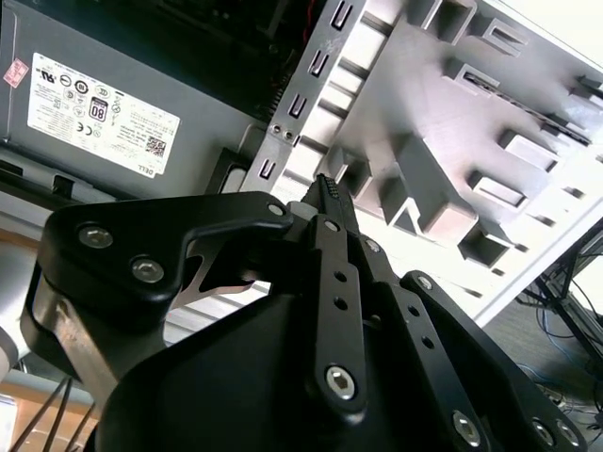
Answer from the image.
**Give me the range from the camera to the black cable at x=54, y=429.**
50.7 cm

